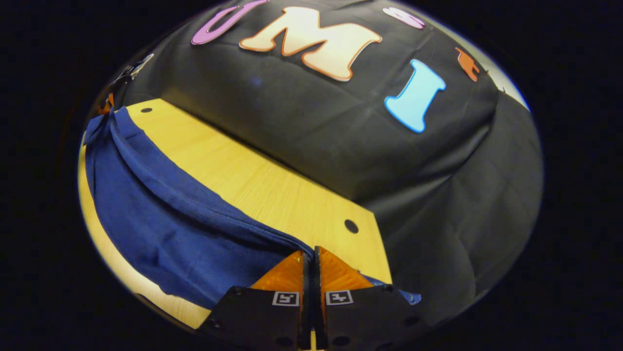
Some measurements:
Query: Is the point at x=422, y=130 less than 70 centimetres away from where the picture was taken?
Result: Yes
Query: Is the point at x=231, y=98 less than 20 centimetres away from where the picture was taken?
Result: No
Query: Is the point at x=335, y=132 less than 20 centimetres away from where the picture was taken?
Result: No
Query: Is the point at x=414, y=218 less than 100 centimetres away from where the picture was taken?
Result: Yes
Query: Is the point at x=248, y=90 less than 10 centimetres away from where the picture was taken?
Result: No
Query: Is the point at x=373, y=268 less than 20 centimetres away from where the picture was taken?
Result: No
